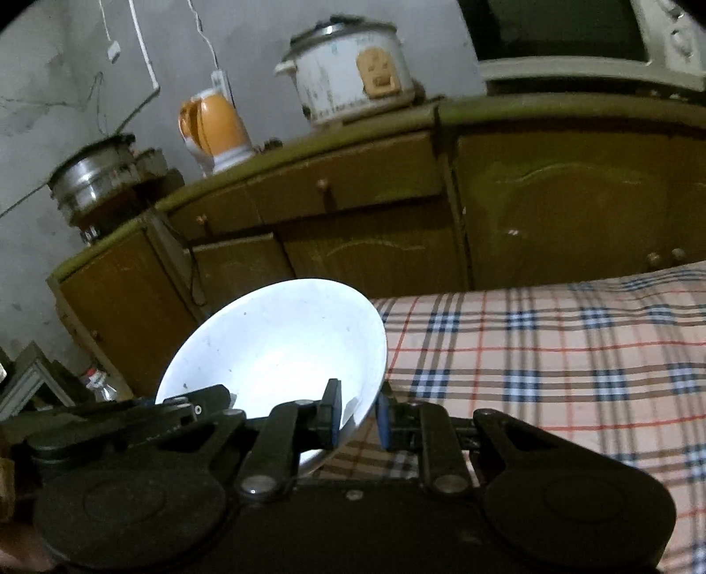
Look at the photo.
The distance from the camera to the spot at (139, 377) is 95.9 centimeters.
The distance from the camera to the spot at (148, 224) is 78.6 centimeters.
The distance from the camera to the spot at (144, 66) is 95.7 centimeters.
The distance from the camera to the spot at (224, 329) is 21.3 centimeters.
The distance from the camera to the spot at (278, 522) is 4.6 centimeters.
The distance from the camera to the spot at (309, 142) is 52.8 centimeters.
